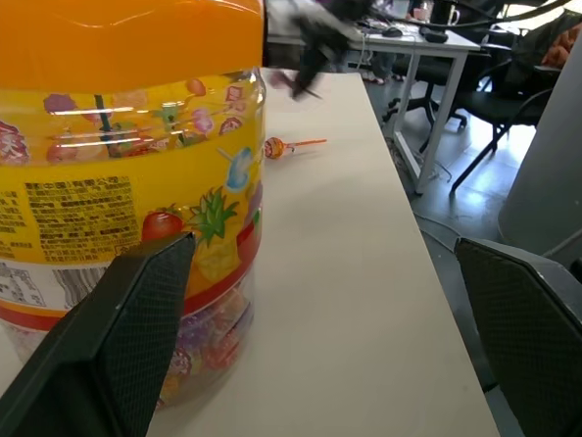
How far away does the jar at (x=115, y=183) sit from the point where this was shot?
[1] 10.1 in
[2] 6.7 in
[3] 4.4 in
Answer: [3] 4.4 in
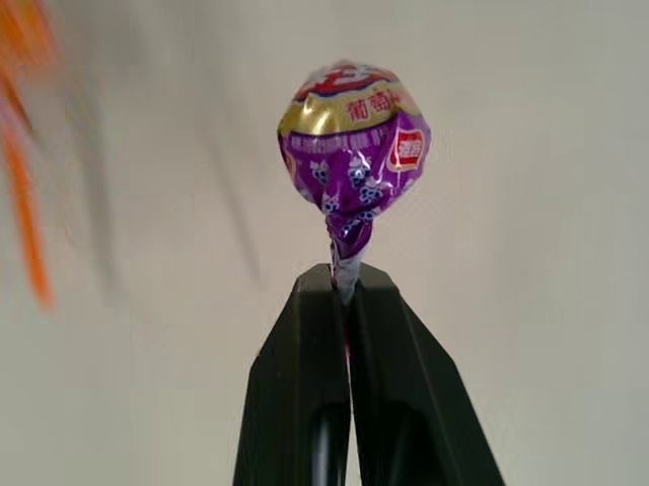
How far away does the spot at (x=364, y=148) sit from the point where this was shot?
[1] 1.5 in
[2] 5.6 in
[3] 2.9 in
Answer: [3] 2.9 in
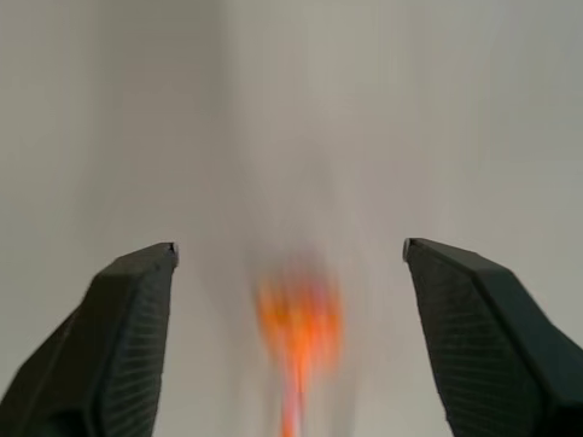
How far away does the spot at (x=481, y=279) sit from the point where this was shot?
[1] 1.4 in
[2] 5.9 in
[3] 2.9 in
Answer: [3] 2.9 in
